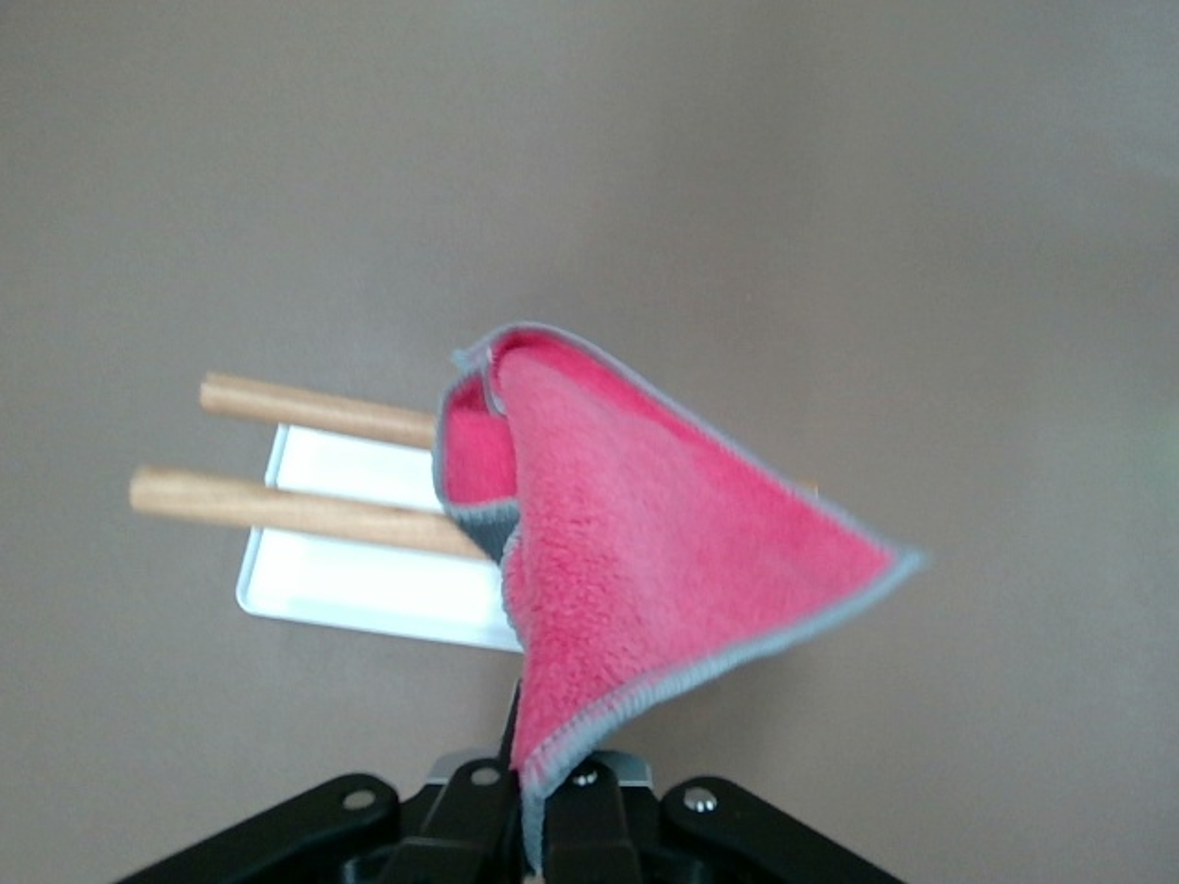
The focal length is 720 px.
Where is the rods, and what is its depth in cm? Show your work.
Position in the image: (277, 503)
Endpoints: (129, 487), (466, 538)
Apparent span = √((466 − 129)² + (538 − 487)²) = 341 px
Real span ≈ 10.5 cm
Depth = focal length × real span ÷ apparent span = 720 × 10.5 ÷ 341 = 22.2 cm
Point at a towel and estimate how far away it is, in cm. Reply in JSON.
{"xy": [625, 553], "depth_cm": 15.6}
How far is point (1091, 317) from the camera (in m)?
0.458
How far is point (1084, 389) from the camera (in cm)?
44.4
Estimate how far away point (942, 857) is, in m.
0.360
